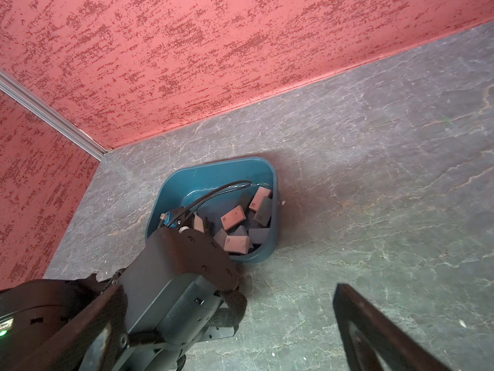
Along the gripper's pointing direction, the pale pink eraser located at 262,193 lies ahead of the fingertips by 273 millimeters.
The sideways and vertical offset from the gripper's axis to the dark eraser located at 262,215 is 56 millimeters right and 126 millimeters down.
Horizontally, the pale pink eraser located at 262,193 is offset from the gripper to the right.
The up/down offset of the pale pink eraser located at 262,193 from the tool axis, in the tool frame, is 110 millimeters down.
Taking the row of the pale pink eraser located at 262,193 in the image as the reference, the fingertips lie below it.
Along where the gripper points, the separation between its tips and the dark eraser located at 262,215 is 235 millimeters.
